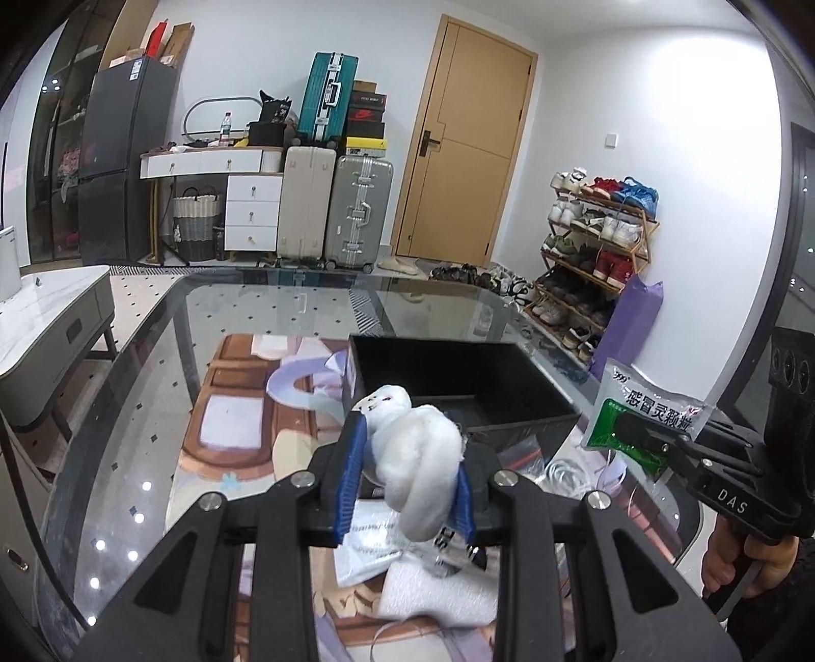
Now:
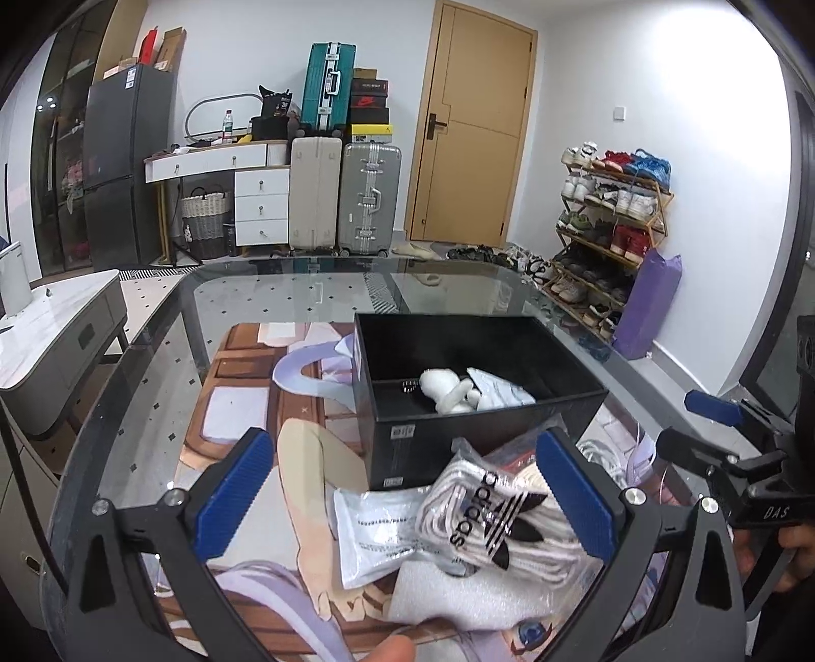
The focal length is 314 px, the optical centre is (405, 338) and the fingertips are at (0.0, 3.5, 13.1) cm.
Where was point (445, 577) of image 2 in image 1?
[429, 577]
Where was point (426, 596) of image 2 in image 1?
[412, 594]
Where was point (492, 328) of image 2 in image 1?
[475, 353]
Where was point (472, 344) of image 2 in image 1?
[457, 367]
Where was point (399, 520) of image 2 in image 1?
[387, 526]
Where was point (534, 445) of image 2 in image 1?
[510, 462]
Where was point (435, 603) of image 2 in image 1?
[420, 600]
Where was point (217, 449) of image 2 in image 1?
[214, 455]
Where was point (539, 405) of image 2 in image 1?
[516, 426]
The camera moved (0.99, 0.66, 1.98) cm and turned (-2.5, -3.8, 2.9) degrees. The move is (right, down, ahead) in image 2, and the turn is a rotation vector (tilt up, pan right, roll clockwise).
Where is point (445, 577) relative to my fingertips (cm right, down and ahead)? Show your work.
Match in image 1: (429, 577)
Lens distortion: too large to triangulate
Depth ≈ 12.7 cm
Right of the camera ≈ 2.1 cm
Down from the camera ≈ 12.4 cm
From the fingertips = (right, down, depth) − fingertips = (2.1, 12.4, 12.7) − (0.0, 3.5, 13.1) = (2.1, 8.9, -0.4) cm
Between the fingers? no
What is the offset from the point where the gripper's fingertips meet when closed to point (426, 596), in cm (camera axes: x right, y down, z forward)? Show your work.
Match in image 1: (412, 594)
Lens distortion: too large to triangulate
Depth ≈ 11.6 cm
Right of the camera ≈ 1.0 cm
Down from the camera ≈ 12.8 cm
From the fingertips = (right, down, depth) − fingertips = (1.0, 12.8, 11.6) − (0.0, 3.5, 13.1) = (1.0, 9.3, -1.5) cm
Between the fingers? no
